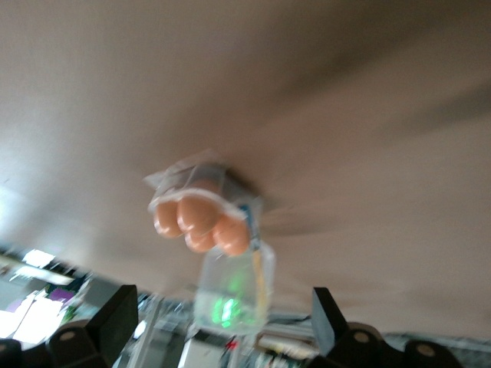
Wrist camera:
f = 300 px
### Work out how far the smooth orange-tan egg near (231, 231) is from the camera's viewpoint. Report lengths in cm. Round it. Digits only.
30

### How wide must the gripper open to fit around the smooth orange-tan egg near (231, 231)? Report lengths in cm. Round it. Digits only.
4

